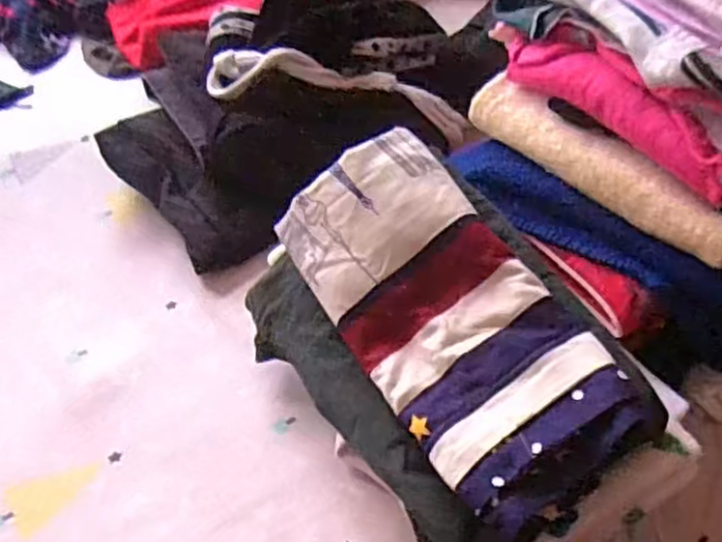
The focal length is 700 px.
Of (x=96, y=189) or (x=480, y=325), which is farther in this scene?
(x=96, y=189)

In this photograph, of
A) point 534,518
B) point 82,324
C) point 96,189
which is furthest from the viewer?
point 96,189

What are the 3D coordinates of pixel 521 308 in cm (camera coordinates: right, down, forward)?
(10.7, 2.5, 47.2)

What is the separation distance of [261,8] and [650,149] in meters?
0.476

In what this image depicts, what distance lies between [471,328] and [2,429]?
16.51 inches

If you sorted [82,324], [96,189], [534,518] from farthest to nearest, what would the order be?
[96,189]
[82,324]
[534,518]

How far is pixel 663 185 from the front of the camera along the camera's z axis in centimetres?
51.5

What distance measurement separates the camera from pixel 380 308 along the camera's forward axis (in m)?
0.500

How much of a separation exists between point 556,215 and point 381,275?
0.167 m

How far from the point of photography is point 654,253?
526 mm

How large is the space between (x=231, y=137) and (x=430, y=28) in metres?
0.281

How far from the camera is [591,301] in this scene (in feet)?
1.737

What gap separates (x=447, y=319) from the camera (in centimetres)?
48.5

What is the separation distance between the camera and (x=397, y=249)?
50.4 cm

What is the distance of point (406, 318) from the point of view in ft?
1.620

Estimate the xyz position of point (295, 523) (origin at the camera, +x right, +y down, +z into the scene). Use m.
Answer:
(-0.048, 0.186, 0.519)

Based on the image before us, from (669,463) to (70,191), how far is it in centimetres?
65.9

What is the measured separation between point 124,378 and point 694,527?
48.9 centimetres

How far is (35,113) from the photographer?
901 millimetres

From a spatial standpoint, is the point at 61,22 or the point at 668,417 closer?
the point at 668,417

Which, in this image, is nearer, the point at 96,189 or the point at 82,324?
the point at 82,324

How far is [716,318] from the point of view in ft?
1.736

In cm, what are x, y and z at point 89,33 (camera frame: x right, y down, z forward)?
(-40.9, -35.8, 105.7)
